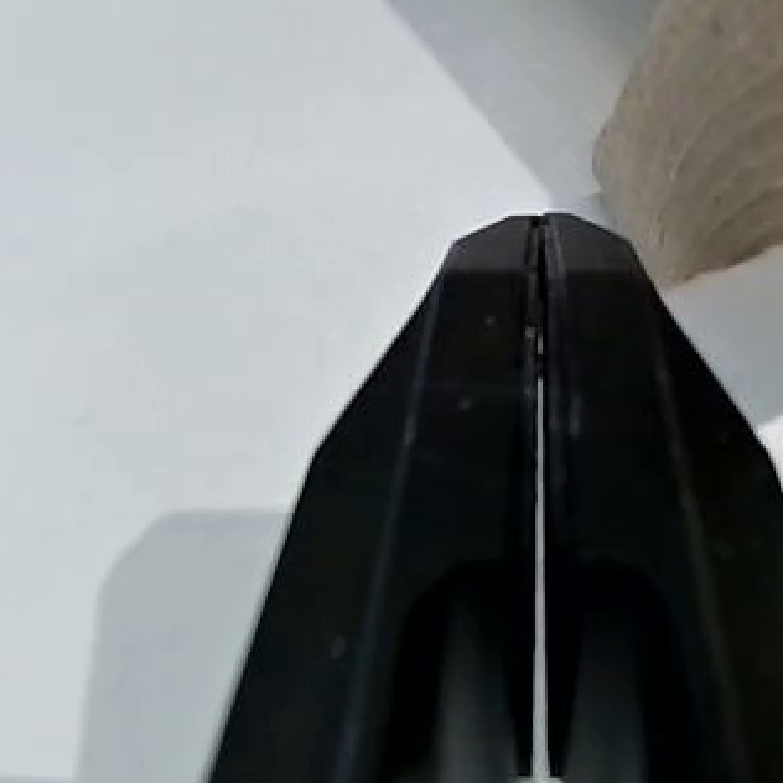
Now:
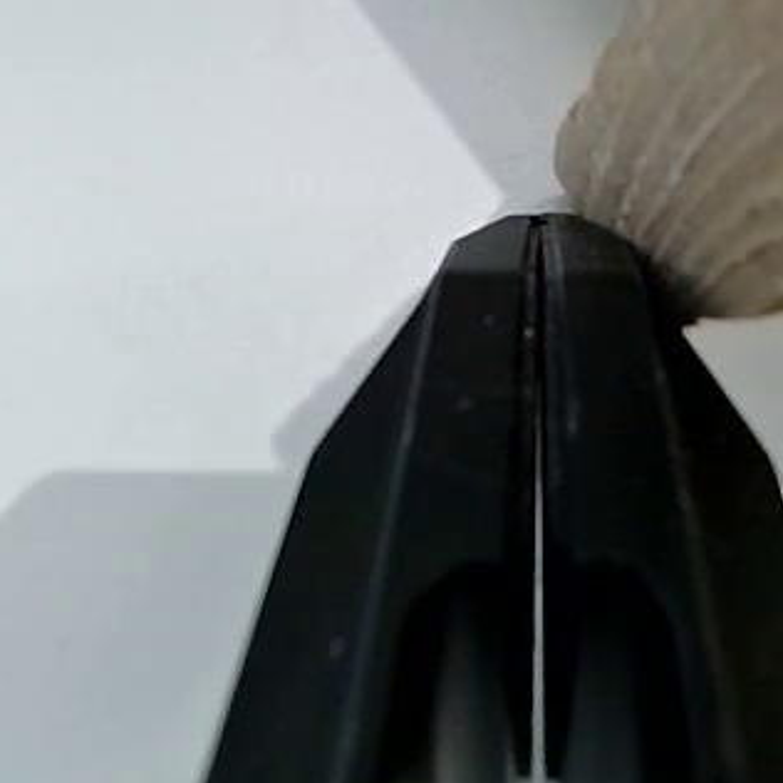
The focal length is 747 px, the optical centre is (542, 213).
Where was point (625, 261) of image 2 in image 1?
on the gripper
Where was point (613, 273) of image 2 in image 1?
on the gripper
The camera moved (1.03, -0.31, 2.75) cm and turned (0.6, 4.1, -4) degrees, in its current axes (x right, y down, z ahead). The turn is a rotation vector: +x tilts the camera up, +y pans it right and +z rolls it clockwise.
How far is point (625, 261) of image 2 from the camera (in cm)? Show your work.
Match in image 1: it moves with the camera, so can't triangulate
Depth by eye ≈ 7.5 cm
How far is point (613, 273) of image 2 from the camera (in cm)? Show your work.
Match in image 1: it moves with the camera, so can't triangulate
Depth by eye ≈ 7.3 cm
